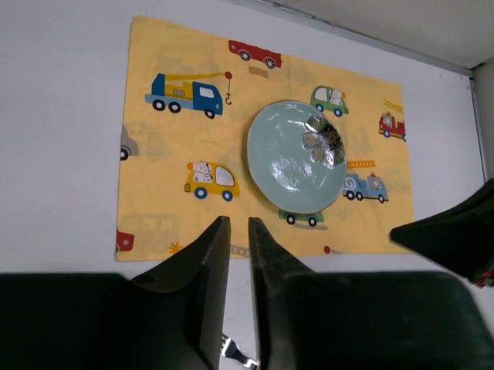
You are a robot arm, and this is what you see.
Hey, is the fork at (230, 351) within 10 centimetres of your fingertips right now? -> no
How much approach distance remains between the fingertips and the pale green plate at (296, 167) (cm)? Leave out the unit. -> 27.5
Left/right offset of the pale green plate at (296, 167) with respect to the end effector (cm)? Leave out the unit. Use signs: + is left. -> -8.8
What's the forward offset of the yellow placemat at (199, 85) from the fingertips along the tool axis (cm)? Leave out the unit. -> 35.0
How far across, left or right, is the yellow placemat at (199, 85) from the jaws (cm)? Leave out the unit. Positive means left. -> +7.2
